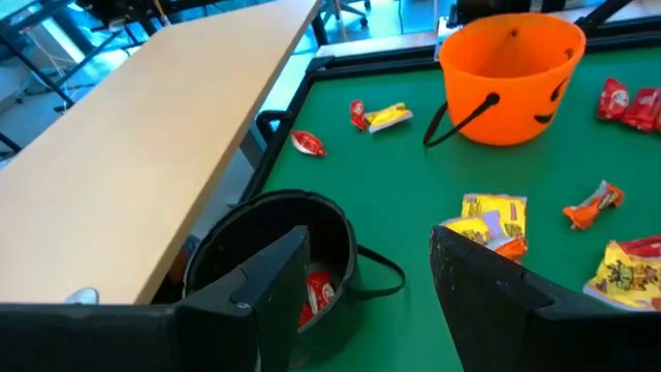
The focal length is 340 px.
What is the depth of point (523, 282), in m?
0.069
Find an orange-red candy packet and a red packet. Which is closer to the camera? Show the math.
Orange-red candy packet: pixel (606, 196), depth: about 38.8 cm
Red packet: pixel (614, 98), depth: about 48.6 cm
Compare the depths: 38.8 < 48.6
Closer: orange-red candy packet
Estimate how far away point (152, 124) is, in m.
0.826
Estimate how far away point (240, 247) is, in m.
0.402
